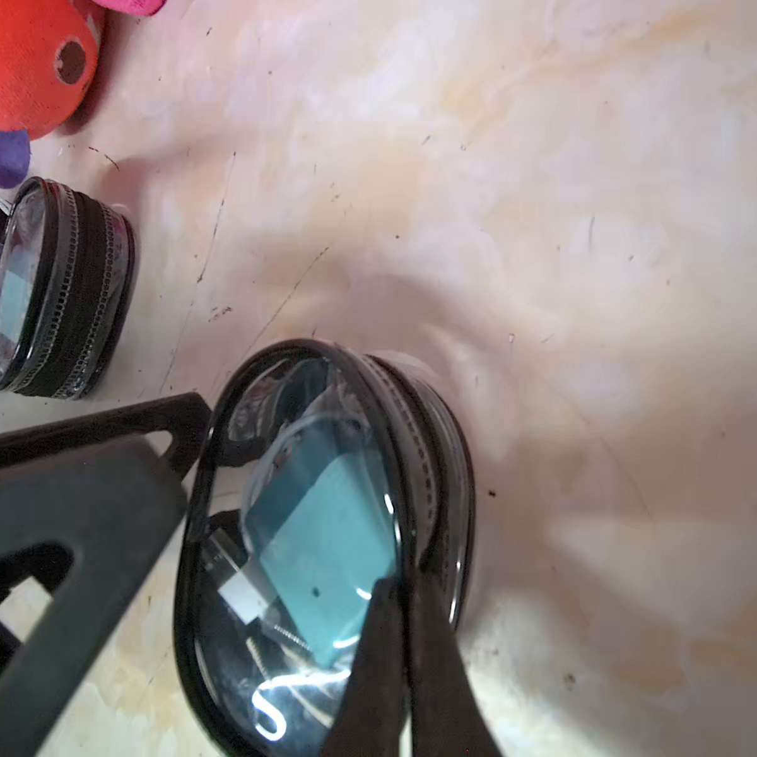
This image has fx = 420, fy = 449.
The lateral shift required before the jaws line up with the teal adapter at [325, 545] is 0.02 m to the left.
